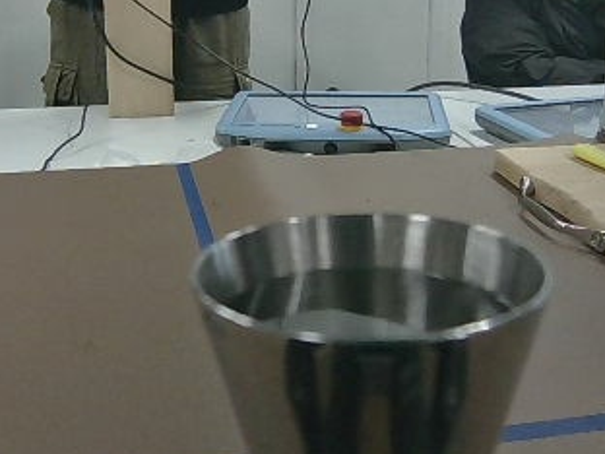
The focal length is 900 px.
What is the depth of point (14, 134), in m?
1.206
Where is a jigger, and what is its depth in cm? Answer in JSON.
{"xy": [340, 387], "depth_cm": 19.1}
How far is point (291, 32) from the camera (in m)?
2.693
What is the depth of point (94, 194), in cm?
64.4
